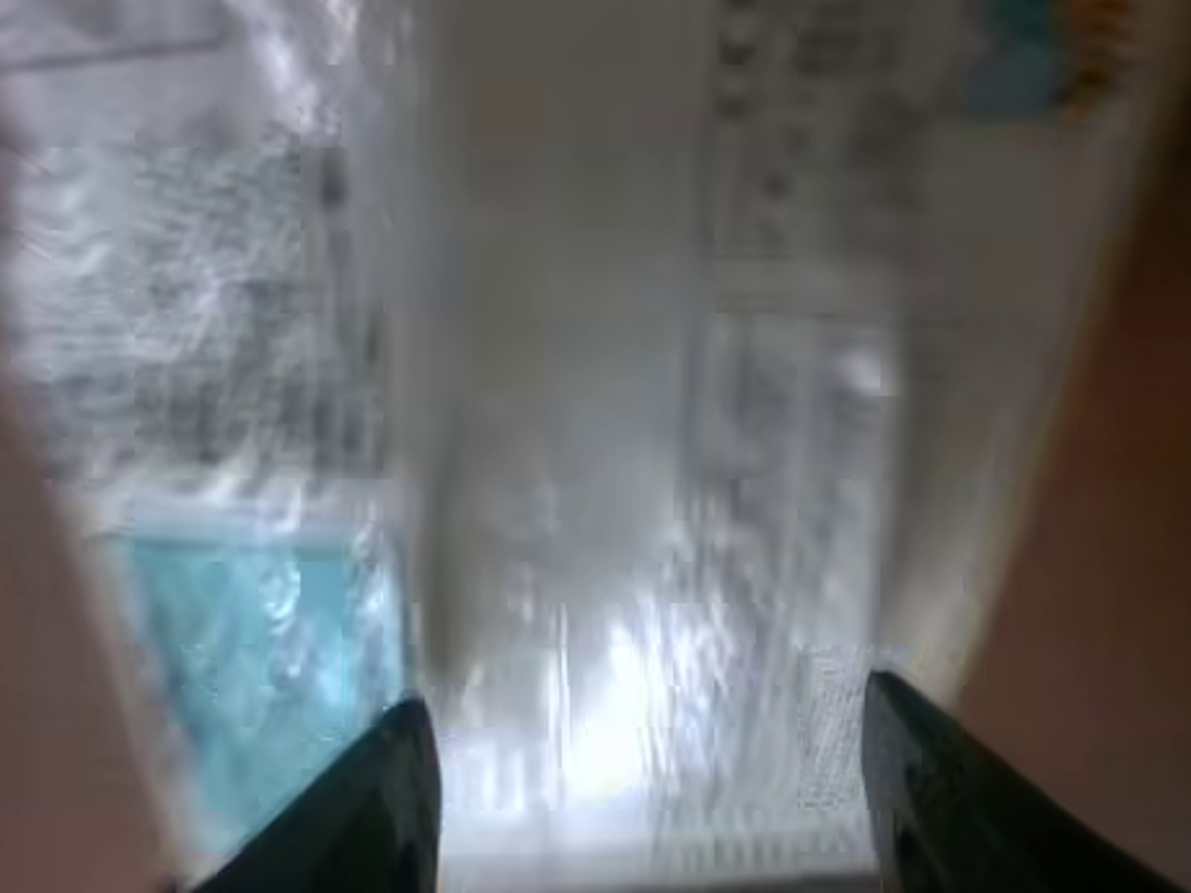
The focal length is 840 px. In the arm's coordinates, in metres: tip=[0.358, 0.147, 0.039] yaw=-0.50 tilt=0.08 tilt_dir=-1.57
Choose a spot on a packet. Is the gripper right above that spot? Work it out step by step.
Packet: pixel (658, 371)
Going straight down, the gripper lands at: (614, 517)
Gap right in the image: about 0.006 m
Gap up in the image: about 0.026 m
Image right, in the arm's axes = (cos(yaw), sin(yaw)) = (cos(-0.50), sin(-0.50)) = (0.878, -0.479)
Image up, in the arm's axes = (-sin(yaw), cos(yaw)) = (0.479, 0.878)
Move = gap right * image right + gap up * image up = 0.006 * (0.878, -0.479) + 0.026 * (0.479, 0.878) = (0.018, 0.020) m
Target = tip + move = (0.358, 0.147) + (0.018, 0.020) = (0.376, 0.167) m
Distance to move = sqrt(0.018^2 + 0.020^2) = 0.027 m
Lined up (within 0.02 m)? 0.027 >= 0.02, so no
